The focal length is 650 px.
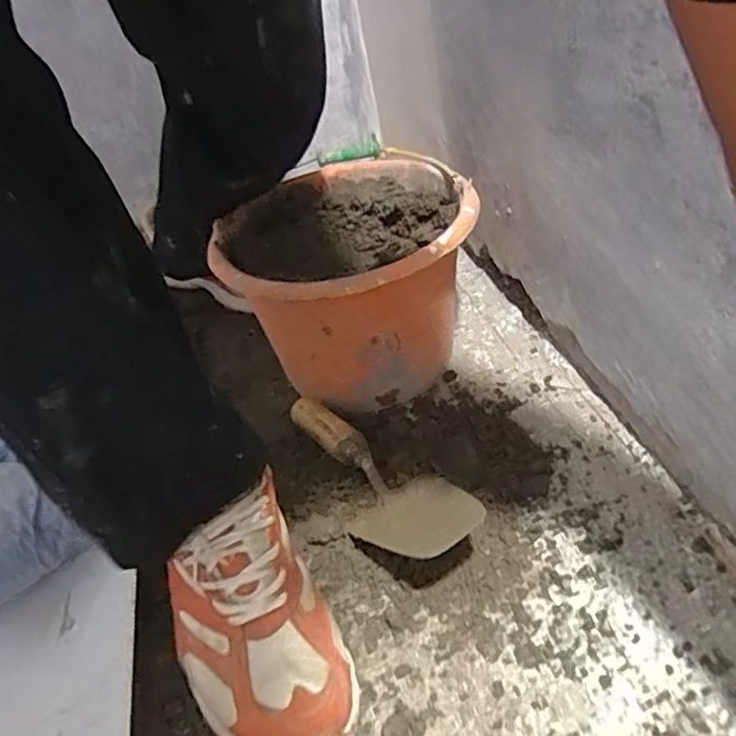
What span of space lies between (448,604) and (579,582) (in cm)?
10.1

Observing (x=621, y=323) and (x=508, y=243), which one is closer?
(x=621, y=323)

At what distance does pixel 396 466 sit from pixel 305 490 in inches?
3.49

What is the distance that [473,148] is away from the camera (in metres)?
0.77

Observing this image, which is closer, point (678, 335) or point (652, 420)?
point (678, 335)

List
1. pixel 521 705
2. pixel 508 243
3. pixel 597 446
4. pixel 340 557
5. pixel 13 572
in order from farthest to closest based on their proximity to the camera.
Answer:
1. pixel 508 243
2. pixel 597 446
3. pixel 340 557
4. pixel 13 572
5. pixel 521 705

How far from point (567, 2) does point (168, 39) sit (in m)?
0.33

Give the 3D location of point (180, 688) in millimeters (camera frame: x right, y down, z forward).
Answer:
(-134, 230, 463)

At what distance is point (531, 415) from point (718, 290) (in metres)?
0.26

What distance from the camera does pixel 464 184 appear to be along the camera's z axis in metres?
0.66

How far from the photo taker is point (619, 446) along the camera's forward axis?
0.59 metres

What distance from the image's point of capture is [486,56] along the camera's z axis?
656 millimetres

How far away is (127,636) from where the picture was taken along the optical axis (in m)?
0.47

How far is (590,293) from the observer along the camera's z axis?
0.59 metres

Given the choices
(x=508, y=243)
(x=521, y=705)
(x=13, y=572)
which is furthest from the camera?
(x=508, y=243)

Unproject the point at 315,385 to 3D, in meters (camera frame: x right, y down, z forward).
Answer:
(-0.055, 0.019, 0.678)

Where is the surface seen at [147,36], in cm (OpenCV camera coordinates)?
(-19.8, -29.8, 58.0)

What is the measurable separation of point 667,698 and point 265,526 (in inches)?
11.30

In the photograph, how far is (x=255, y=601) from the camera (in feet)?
1.46

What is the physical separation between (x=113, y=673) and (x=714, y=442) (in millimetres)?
455

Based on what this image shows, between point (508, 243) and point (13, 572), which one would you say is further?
point (508, 243)

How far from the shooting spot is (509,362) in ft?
2.36

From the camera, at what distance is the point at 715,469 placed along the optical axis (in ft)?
1.56
